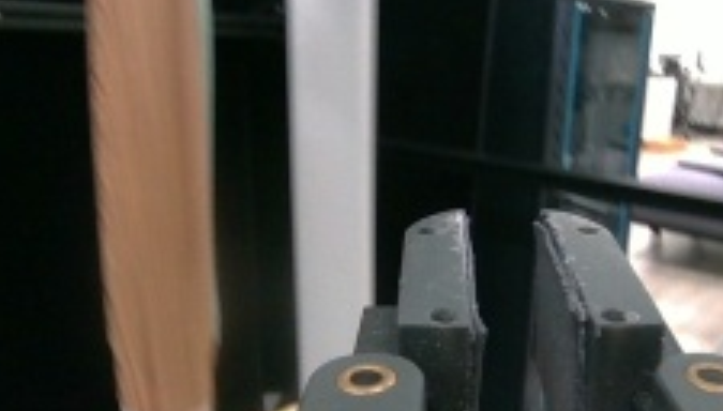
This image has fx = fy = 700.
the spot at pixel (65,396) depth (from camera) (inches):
49
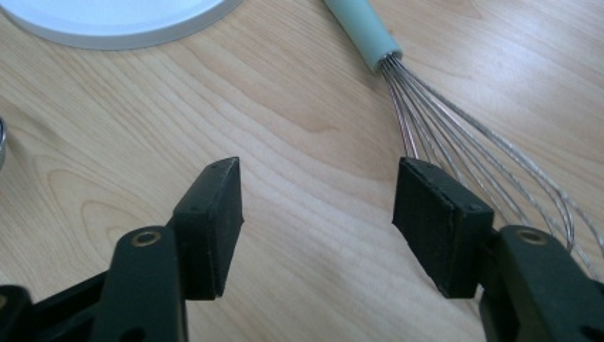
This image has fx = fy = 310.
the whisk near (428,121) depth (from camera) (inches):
7
